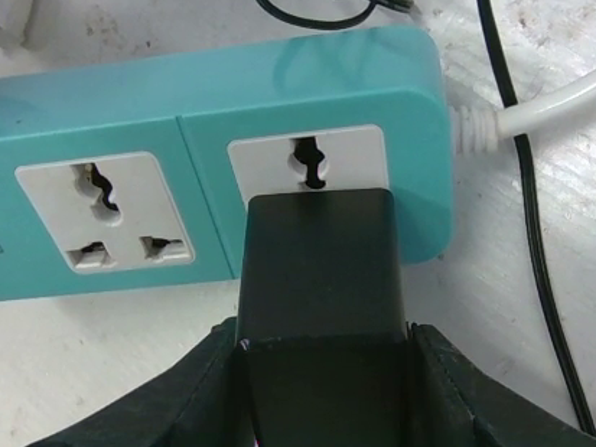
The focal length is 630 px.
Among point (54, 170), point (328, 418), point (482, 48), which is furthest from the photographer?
point (482, 48)

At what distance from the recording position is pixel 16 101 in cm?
15.2

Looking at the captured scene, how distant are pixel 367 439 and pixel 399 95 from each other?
69 mm

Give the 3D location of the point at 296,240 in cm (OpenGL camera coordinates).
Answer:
(0.0, -0.3, -12.8)

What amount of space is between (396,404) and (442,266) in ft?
0.21

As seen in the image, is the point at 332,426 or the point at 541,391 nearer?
the point at 332,426

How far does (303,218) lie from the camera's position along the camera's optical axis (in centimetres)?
13.3

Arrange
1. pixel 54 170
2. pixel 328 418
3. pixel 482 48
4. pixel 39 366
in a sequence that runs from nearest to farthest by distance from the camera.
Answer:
1. pixel 328 418
2. pixel 54 170
3. pixel 482 48
4. pixel 39 366

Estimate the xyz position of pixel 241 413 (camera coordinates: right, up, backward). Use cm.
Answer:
(-1.1, -3.6, -11.8)

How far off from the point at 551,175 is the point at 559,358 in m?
0.05

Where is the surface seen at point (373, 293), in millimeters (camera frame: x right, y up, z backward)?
(14, -13, -116)

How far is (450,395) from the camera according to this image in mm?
93

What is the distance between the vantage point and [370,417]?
0.12m

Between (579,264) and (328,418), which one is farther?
(579,264)

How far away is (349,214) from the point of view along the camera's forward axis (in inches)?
5.21

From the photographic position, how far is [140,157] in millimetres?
141

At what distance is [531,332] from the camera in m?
0.16

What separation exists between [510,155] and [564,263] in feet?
0.11

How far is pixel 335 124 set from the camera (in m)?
0.13

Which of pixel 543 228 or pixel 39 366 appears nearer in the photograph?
pixel 543 228

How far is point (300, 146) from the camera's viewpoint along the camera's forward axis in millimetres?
137

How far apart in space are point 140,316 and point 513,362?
12.8 centimetres
